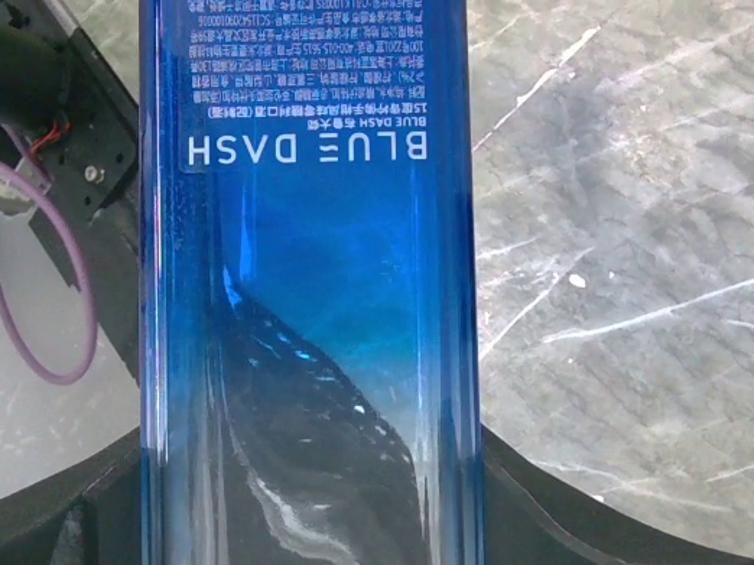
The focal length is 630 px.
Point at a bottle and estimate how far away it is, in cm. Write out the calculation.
Location: (312, 429)
Edge pixels: (142, 349), (474, 344)
Apparent size = √((474 - 142)² + (349 - 344)²) = 332 px
Real size ≈ 5.7 cm
Distance from the camera = focal length · real size / apparent size = 630 · 5.7 / 332 = 10.8 cm
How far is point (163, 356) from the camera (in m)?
0.106
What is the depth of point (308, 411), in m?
0.106
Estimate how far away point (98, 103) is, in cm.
42.0
